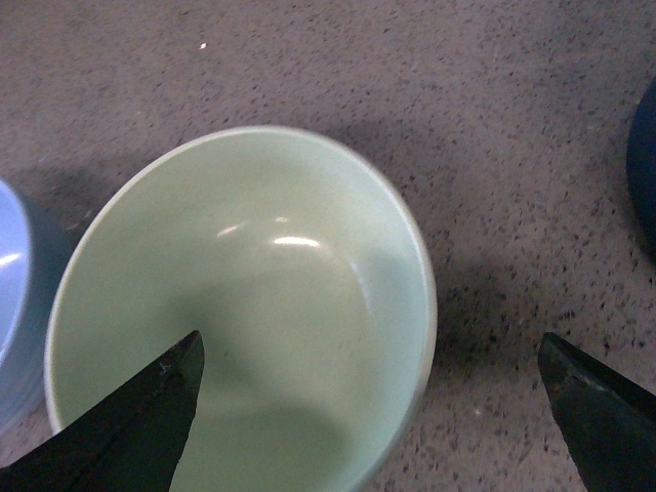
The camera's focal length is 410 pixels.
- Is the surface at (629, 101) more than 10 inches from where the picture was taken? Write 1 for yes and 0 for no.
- 0
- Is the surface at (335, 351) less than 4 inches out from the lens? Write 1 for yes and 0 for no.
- 0
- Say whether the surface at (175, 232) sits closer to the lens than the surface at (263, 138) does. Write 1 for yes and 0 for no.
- 0
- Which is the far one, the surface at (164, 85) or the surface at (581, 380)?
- The surface at (164, 85)
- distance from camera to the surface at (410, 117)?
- ~7.3 inches
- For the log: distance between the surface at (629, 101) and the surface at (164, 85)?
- ~8.9 inches
